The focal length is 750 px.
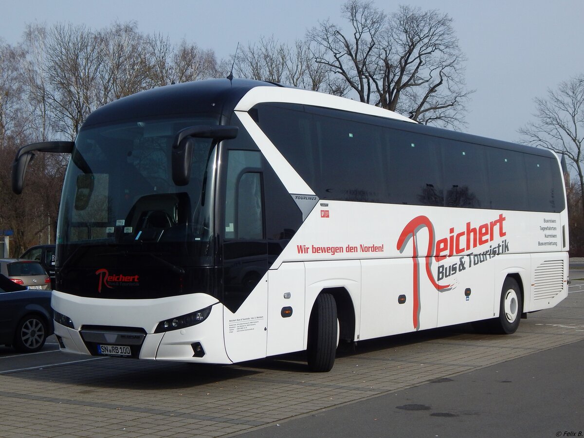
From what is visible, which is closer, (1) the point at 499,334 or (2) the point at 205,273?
(2) the point at 205,273

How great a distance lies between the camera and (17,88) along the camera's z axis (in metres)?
48.9

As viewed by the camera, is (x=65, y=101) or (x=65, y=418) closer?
(x=65, y=418)

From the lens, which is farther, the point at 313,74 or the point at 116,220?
the point at 313,74

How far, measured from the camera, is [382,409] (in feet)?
26.3

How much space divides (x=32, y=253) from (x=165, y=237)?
2200 cm

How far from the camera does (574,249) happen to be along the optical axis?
75125 mm

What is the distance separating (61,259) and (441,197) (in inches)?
262

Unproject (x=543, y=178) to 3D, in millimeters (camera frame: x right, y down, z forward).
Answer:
(5535, -882, 16562)

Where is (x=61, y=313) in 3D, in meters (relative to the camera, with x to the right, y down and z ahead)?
(-2.94, 1.20, 9.60)

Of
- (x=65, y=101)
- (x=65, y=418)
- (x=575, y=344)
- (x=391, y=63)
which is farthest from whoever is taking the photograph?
(x=391, y=63)

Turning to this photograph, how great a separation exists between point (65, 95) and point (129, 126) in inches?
1358

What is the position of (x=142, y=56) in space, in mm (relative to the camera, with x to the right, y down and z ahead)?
(-8424, -9194, 42562)

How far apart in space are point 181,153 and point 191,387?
329cm

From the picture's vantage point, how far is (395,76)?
1991 inches

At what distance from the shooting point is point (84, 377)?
10445mm

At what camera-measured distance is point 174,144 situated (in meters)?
8.07

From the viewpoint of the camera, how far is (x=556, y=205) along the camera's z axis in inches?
669

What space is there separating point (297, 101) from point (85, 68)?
34787 millimetres

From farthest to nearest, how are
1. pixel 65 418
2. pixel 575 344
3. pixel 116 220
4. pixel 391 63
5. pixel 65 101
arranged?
1. pixel 391 63
2. pixel 65 101
3. pixel 575 344
4. pixel 116 220
5. pixel 65 418

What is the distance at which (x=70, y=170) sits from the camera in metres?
9.91

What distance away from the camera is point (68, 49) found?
140 feet

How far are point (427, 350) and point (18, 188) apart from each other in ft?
24.1
